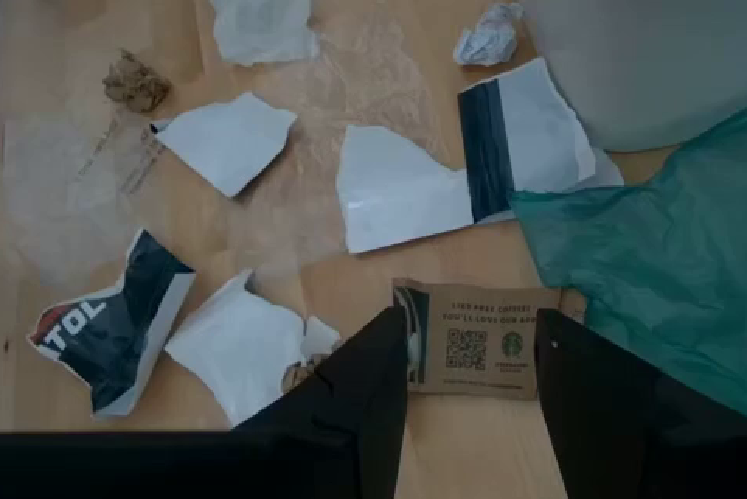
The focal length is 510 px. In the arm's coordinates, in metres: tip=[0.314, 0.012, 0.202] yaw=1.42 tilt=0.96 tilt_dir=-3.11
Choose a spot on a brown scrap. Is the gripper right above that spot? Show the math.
Brown scrap: pixel (138, 87)
Spot straight below the gripper: (537, 470)
Error right in the image: about -0.266 m
Error up in the image: about 0.270 m
Image right, in the arm's axes = (cos(yaw), sin(yaw)) = (cos(1.42), sin(1.42)) = (0.150, 0.989)
Image up, in the arm's axes = (-sin(yaw), cos(yaw)) = (-0.989, 0.150)
Move = error right * image right + error up * image up = -0.266 * (0.150, 0.989) + 0.270 * (-0.989, 0.150) = (-0.307, -0.223) m
New position = tip + move = (0.314, 0.012) + (-0.307, -0.223) = (0.007, -0.211) m
Distance to move = sqrt((-0.307)^2 + (-0.223)^2) = 0.379 m
Lined up (within 0.02 m)? 0.379 >= 0.02, so no
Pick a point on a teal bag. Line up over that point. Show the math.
Teal bag: pixel (735, 263)
Spot straight below the gripper: (537, 470)
Error right in the image: about 0.110 m
Error up in the image: about 0.084 m
Image right, in the arm's axes = (cos(yaw), sin(yaw)) = (cos(1.42), sin(1.42)) = (0.150, 0.989)
Image up, in the arm's axes = (-sin(yaw), cos(yaw)) = (-0.989, 0.150)
Move = error right * image right + error up * image up = 0.110 * (0.150, 0.989) + 0.084 * (-0.989, 0.150) = (-0.067, 0.121) m
New position = tip + move = (0.314, 0.012) + (-0.067, 0.121) = (0.247, 0.133) m
Distance to move = sqrt((-0.067)^2 + 0.121^2) = 0.138 m
Lined up to begin with (within 0.02 m)? 0.138 >= 0.02, so no
